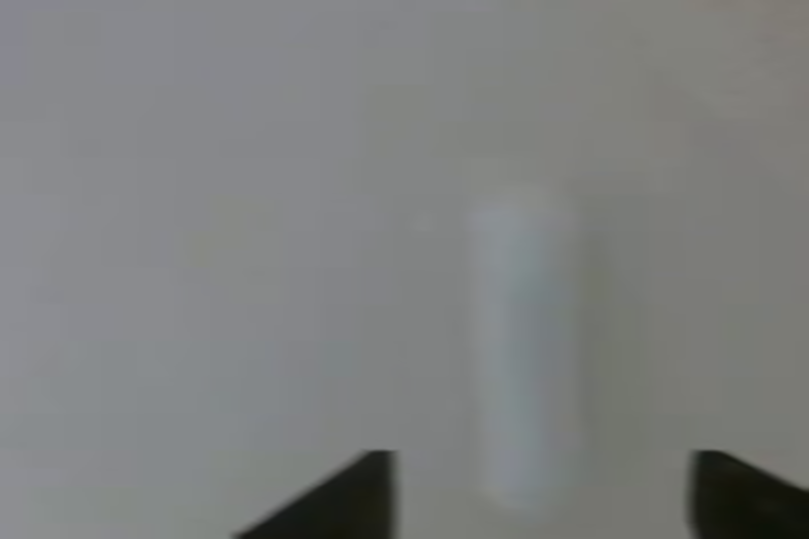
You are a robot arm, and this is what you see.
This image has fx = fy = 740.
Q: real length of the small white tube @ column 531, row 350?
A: Around 8.9 cm
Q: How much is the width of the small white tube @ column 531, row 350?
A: Around 2.9 cm
